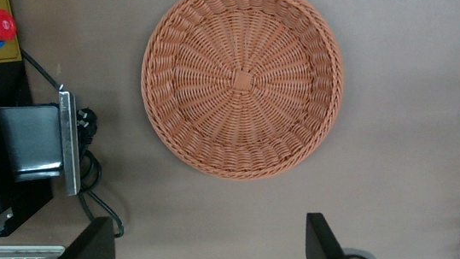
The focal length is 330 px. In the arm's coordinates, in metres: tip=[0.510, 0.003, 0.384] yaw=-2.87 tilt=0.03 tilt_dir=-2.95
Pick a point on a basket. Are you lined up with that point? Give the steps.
Basket: at (242, 67)
Where the gripper would land: (240, 101)
Error right in the image ≈ 0.005 m
Error up in the image ≈ 0.055 m
Image right, in the arm's axes = (cos(yaw), sin(yaw)) = (cos(-2.87), sin(-2.87)) = (-0.963, -0.268)
Image up, in the arm's axes = (-sin(yaw), cos(yaw)) = (0.268, -0.963)
Move = error right × image right + error up × image up = 0.005 × (-0.963, -0.268) + 0.055 × (0.268, -0.963) = (0.010, -0.054) m
Target = tip + move = (0.510, 0.003) + (0.010, -0.054) = (0.520, -0.051) m
Distance to move = √(0.010² + (-0.054)²) = 0.055 m
Lined up (within 0.02 m)? 0.055 ≥ 0.02, so no
